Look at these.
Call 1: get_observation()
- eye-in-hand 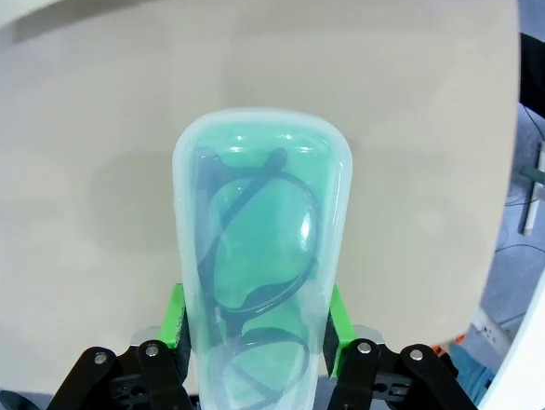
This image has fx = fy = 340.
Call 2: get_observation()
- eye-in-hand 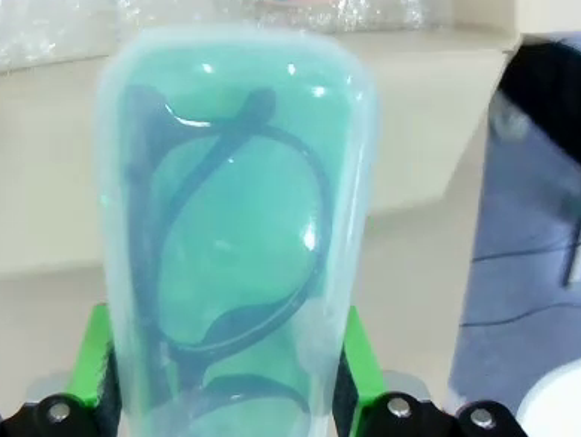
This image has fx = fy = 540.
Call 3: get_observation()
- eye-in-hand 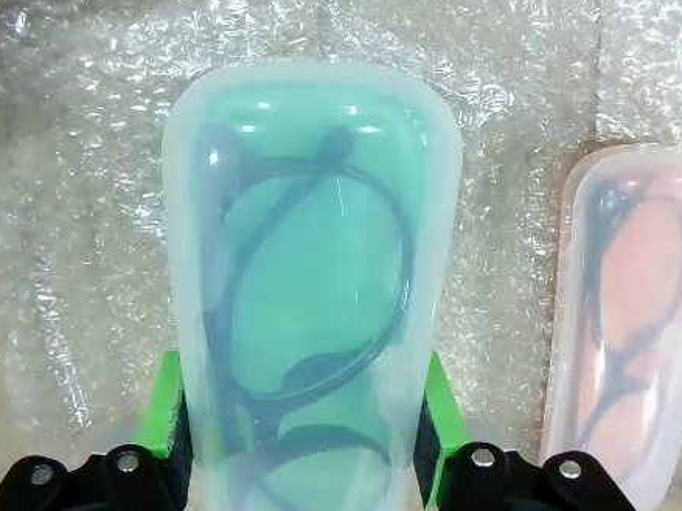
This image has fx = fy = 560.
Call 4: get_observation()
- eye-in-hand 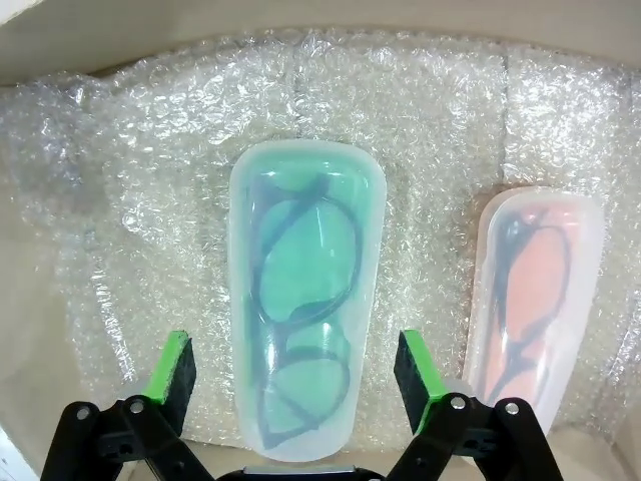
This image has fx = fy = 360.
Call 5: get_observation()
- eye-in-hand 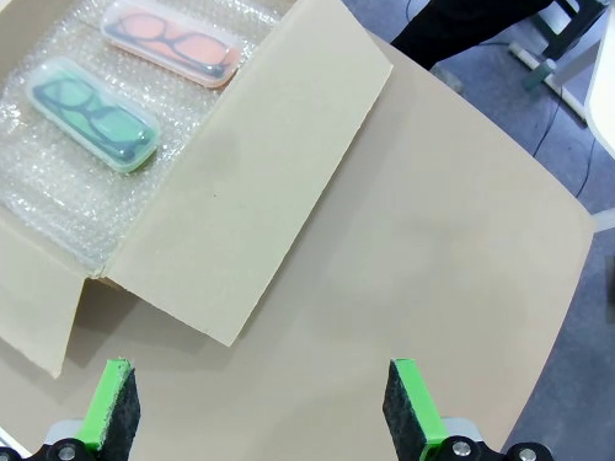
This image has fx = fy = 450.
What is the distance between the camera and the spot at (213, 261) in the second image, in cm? Close to 11.2 cm.
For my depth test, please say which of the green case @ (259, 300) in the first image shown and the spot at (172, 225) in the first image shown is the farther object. That would be the spot at (172, 225) in the first image shown.
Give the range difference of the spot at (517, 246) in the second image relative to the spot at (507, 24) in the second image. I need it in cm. Something like 138.6 cm.
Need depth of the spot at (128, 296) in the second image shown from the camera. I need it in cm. Somewhere near 11.4 cm.
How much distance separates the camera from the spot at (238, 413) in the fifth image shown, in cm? Its depth is about 38.9 cm.
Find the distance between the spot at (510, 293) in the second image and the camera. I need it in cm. Somewhere near 174.9 cm.
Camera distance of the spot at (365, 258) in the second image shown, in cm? Its depth is about 43.1 cm.
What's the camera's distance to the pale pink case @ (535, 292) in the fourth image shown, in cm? Somewhere near 14.7 cm.
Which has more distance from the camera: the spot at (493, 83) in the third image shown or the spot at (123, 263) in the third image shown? The spot at (123, 263) in the third image shown is the more distant one.
